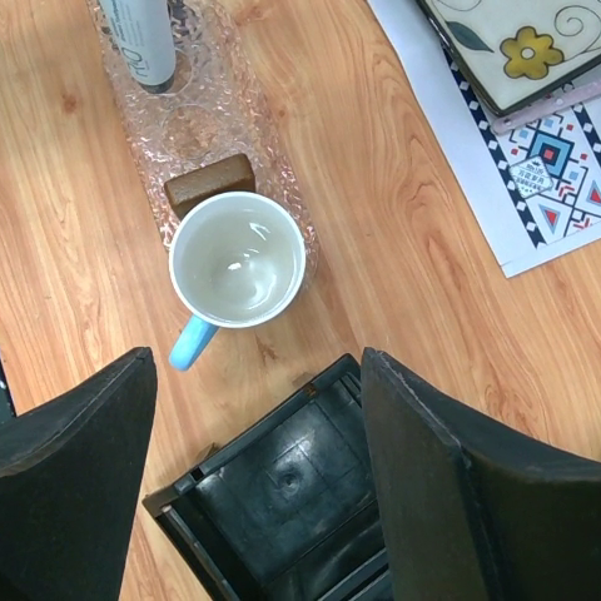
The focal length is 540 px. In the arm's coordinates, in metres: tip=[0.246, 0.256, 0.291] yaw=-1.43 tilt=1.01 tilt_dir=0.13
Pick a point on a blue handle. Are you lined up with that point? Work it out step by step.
Blue handle: pixel (199, 331)
Spot straight below the gripper: (248, 365)
Gap right in the picture ≈ -0.027 m
Gap up in the picture ≈ 0.020 m
Picture right, in the arm's axes = (cos(yaw), sin(yaw)) = (cos(-1.43), sin(-1.43)) = (0.140, -0.990)
Picture up, in the arm's axes = (-sin(yaw), cos(yaw)) = (0.990, 0.140)
Move = gap right × picture right + gap up × picture up = -0.027 × (0.140, -0.990) + 0.020 × (0.990, 0.140) = (0.016, 0.030) m
New position = tip + move = (0.246, 0.256) + (0.016, 0.030) = (0.262, 0.286) m
Distance to move = √(0.016² + 0.030²) = 0.034 m
Lined up (within 0.02 m)? 0.034 ≥ 0.02, so no
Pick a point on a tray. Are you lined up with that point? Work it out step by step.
Tray: pixel (266, 516)
Spot straight below the gripper: (248, 365)
Gap right in the picture ≈ 0.014 m
Gap up in the picture ≈ -0.114 m
Picture right, in the arm's axes = (cos(yaw), sin(yaw)) = (cos(-1.43), sin(-1.43)) = (0.140, -0.990)
Picture up, in the arm's axes = (-sin(yaw), cos(yaw)) = (0.990, 0.140)
Move = gap right × picture right + gap up × picture up = 0.014 × (0.140, -0.990) + (-0.114) × (0.990, 0.140) = (-0.111, -0.030) m
New position = tip + move = (0.246, 0.256) + (-0.111, -0.030) = (0.135, 0.226) m
Distance to move = √((-0.111)² + (-0.030)²) = 0.115 m
Lined up (within 0.02 m)? 0.115 ≥ 0.02, so no
